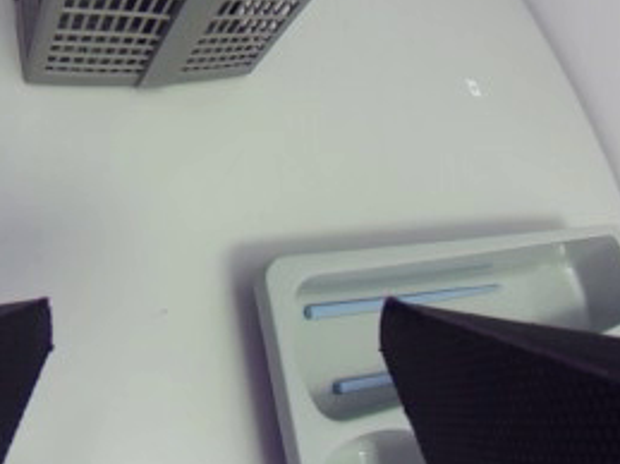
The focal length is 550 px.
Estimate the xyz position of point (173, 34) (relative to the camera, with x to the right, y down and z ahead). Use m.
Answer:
(-0.064, -0.095, 0.244)

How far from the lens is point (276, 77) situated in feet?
1.15

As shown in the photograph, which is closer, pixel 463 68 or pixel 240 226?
pixel 240 226

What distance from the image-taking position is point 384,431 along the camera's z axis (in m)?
0.26

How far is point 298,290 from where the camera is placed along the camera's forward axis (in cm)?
27.5

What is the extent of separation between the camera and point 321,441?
0.23m

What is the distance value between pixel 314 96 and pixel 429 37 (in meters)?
0.19

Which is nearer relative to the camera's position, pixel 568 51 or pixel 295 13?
pixel 295 13

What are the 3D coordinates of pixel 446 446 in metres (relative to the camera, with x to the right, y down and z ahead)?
(0.023, 0.036, 0.084)

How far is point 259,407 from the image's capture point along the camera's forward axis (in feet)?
0.85

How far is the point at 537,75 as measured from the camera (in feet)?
1.97

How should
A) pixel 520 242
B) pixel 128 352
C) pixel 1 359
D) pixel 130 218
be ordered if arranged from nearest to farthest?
1. pixel 1 359
2. pixel 128 352
3. pixel 130 218
4. pixel 520 242

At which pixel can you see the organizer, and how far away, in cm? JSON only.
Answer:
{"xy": [439, 259], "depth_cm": 30.5}

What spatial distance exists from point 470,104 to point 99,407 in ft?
1.32

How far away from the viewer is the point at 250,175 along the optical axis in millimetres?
308

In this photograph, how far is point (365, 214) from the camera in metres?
0.35

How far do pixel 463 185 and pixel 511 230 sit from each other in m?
0.06

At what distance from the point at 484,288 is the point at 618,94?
0.42m
